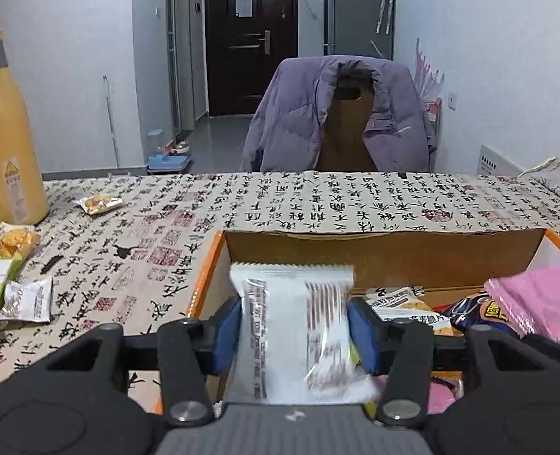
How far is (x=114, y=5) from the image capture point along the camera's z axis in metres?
2.079

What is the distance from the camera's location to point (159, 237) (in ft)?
1.458

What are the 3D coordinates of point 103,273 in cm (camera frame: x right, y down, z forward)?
(-20.0, 5.3, 37.6)

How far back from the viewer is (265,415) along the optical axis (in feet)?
0.194

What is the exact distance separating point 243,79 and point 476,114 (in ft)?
11.560

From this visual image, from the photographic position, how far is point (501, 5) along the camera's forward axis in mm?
1079

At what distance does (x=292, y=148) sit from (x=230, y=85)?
12.170 feet

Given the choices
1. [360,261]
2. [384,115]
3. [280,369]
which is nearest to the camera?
[280,369]

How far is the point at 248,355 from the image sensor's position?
0.130m

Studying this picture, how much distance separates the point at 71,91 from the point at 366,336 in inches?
117.99

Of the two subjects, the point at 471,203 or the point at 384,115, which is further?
the point at 384,115

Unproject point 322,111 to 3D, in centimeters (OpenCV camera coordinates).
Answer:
(12.9, -35.8, 108.2)

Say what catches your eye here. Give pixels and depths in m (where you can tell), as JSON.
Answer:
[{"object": "calligraphy-print cloth", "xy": [299, 198], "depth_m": 0.539}, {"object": "pink packet", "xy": [558, 305]}, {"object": "white snack packet", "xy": [295, 320], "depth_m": 0.137}, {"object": "purple jacket", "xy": [296, 108], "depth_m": 1.099}, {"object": "open cardboard box", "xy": [377, 247], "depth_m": 0.316}]

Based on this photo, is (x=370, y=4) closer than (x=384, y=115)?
No

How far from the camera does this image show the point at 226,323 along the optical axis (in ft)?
0.373

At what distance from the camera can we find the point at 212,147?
10.846 feet

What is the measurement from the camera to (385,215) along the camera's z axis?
490 millimetres

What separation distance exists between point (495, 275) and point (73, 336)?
16.45 inches
